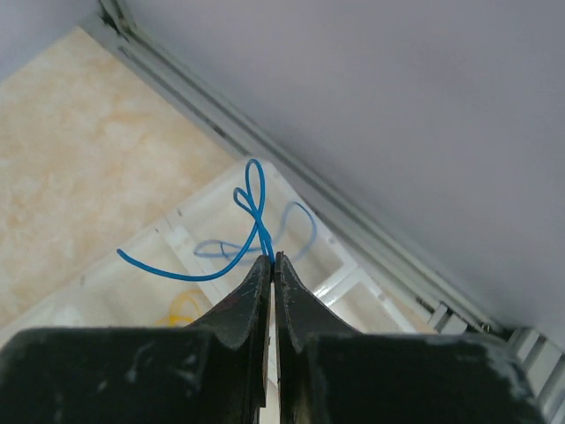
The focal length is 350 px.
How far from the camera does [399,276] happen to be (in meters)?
0.439

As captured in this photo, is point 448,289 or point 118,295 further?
point 448,289

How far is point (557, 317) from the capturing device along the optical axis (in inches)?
13.69

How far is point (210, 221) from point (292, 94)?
0.574 feet

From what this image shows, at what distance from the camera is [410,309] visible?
0.413m

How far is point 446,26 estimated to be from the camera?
20.3 cm

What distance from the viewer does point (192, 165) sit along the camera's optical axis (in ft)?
1.458

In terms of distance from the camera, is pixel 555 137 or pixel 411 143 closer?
pixel 555 137

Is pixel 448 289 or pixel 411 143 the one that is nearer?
pixel 411 143

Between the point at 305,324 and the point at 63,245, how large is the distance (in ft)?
1.388

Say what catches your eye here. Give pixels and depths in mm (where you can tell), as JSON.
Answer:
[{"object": "tray", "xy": [177, 231], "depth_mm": 339}, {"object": "blue cable", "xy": [256, 221]}, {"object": "yellow cable", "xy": [181, 309]}]

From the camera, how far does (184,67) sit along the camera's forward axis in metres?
0.503

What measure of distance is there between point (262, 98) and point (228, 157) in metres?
0.087

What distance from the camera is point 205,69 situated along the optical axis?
1.566ft

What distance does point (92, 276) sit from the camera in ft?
1.158

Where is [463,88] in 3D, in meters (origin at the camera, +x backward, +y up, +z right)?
(-0.227, 0.084, 0.120)

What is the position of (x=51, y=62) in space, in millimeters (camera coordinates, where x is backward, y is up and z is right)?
(-483, 216, -326)

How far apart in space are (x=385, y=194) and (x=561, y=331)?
0.233m
